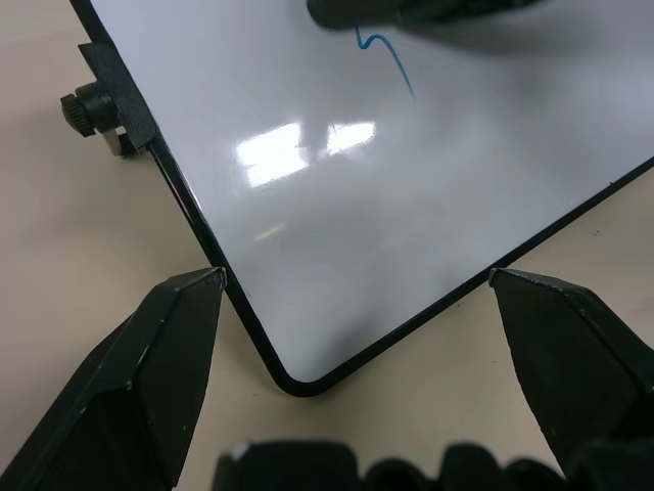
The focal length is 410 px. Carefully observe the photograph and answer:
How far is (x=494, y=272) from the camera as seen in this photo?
0.109 metres

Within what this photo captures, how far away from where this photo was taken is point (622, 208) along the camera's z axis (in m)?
0.189

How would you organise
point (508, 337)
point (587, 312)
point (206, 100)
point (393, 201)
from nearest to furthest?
point (587, 312) → point (508, 337) → point (206, 100) → point (393, 201)

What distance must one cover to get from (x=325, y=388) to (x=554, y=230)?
12.2 cm

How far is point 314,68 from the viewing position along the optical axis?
5.64 inches

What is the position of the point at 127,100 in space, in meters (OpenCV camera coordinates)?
(-0.059, -0.044, 0.119)

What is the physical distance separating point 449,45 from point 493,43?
0.076ft

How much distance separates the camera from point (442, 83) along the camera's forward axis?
0.531 feet

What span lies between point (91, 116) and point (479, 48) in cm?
15.0

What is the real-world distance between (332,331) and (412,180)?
0.213 ft

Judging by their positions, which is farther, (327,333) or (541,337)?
(327,333)

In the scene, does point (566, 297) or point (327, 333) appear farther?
point (327, 333)

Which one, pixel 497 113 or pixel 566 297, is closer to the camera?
pixel 566 297

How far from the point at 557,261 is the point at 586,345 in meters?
0.118

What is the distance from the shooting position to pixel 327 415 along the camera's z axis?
142 mm

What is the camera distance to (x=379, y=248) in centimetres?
15.0

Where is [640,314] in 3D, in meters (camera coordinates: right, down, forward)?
(0.134, 0.028, 0.170)

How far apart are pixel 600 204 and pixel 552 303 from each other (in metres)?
0.141

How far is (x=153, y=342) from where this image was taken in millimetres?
65

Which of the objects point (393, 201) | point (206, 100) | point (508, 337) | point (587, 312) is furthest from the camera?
point (393, 201)

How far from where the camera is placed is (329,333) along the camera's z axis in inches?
5.60

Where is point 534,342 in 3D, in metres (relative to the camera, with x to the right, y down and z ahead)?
(0.045, 0.020, 0.086)

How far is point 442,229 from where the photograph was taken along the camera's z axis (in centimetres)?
15.9
